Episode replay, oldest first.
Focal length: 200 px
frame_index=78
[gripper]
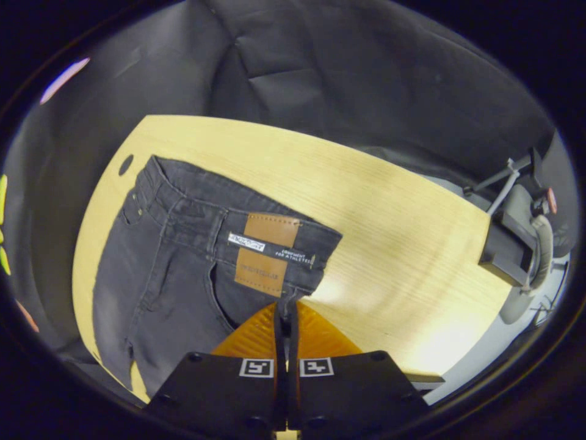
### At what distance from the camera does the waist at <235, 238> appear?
About 163mm.

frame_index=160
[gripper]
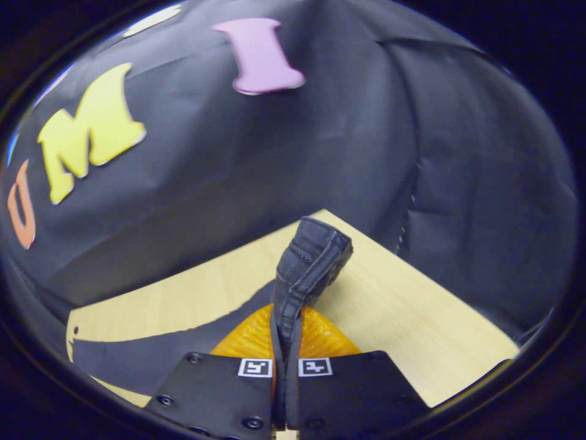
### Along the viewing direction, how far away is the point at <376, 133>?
About 485mm.

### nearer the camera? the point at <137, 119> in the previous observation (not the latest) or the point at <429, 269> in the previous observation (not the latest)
The point at <429, 269> in the previous observation (not the latest).

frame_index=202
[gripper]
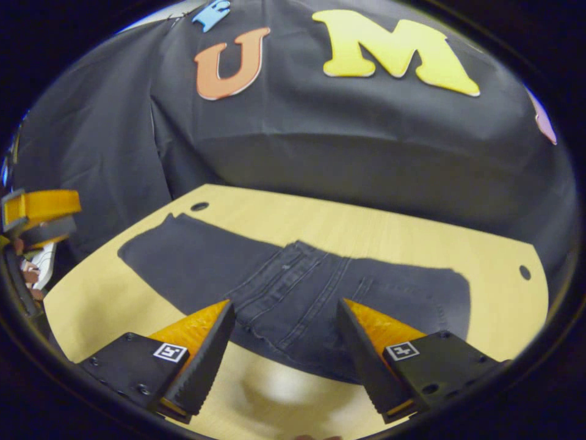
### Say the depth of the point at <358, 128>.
About 409mm.

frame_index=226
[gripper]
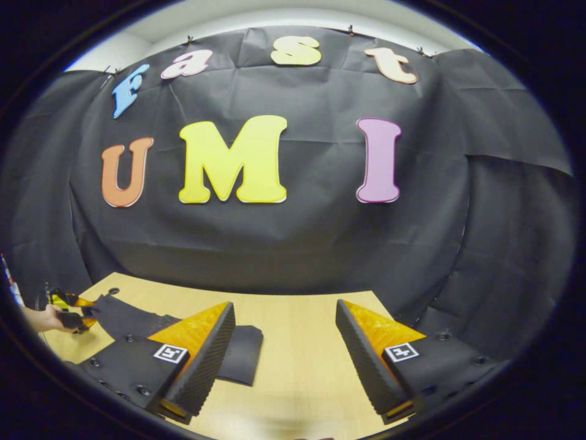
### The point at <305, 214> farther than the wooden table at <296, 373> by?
About 307mm.

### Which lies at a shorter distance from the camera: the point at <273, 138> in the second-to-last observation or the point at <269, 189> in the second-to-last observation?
The point at <273, 138> in the second-to-last observation.

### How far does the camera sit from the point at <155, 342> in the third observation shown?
About 59mm.

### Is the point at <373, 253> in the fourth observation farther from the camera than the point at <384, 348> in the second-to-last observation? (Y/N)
Y.

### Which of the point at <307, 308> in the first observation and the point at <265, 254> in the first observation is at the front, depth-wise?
The point at <307, 308> in the first observation.

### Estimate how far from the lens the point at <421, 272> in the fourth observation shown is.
About 668mm.

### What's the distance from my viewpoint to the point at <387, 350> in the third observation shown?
About 63mm.

